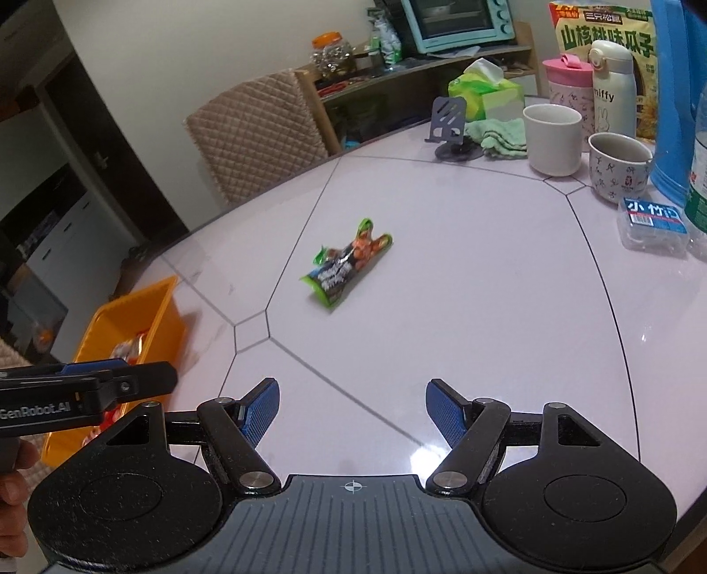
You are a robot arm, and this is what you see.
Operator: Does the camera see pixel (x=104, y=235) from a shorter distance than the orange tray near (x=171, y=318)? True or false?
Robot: false
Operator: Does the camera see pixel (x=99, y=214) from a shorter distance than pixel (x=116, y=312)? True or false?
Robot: false
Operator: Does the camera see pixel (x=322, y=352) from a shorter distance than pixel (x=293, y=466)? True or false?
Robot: false
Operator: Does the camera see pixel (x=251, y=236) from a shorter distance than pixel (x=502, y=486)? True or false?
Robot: false
